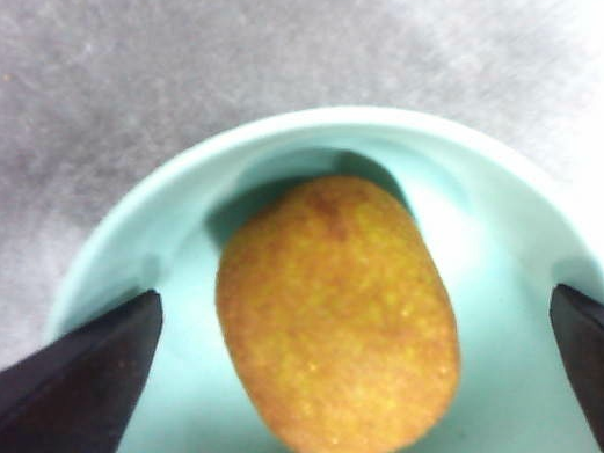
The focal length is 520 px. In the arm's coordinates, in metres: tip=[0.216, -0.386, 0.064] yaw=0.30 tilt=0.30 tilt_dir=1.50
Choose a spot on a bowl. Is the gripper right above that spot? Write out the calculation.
Bowl: at (501, 239)
Going straight down, the gripper lands at: (363, 301)
Error right in the image ≈ 0.044 m
Error up in the image ≈ 0.008 m
Image right, in the arm's axes = (cos(yaw), sin(yaw)) = (cos(0.30), sin(0.30)) = (0.955, 0.296)
Image up, in the arm's axes = (-sin(yaw), cos(yaw)) = (-0.296, 0.955)
Move = error right · image right + error up · image up = 0.044 · (0.955, 0.296) + 0.008 · (-0.296, 0.955) = (0.040, 0.021) m
Goal = tip + move = (0.216, -0.386) + (0.040, 0.021) = (0.256, -0.365) m
Distance to move = √(0.040² + 0.021²) = 0.045 m
Lined up (within 0.02 m)? 0.045 ≥ 0.02, so no
